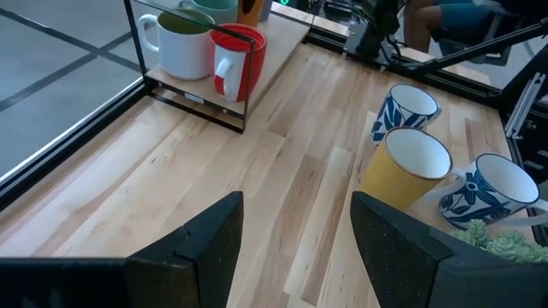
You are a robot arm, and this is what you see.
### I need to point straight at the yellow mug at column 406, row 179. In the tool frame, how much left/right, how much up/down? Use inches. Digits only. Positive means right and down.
6.2, 3.7

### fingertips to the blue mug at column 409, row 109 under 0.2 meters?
No.

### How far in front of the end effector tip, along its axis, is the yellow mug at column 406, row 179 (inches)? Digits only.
9.0

